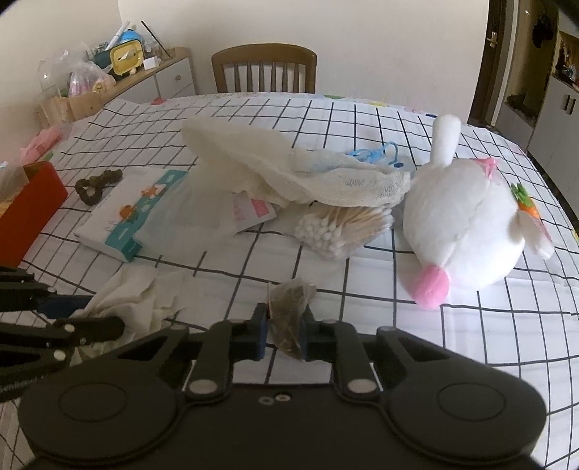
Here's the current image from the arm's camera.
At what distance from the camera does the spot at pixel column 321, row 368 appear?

15.6 cm

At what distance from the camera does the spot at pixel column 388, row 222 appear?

21.3 cm

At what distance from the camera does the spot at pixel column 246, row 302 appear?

18.9 cm

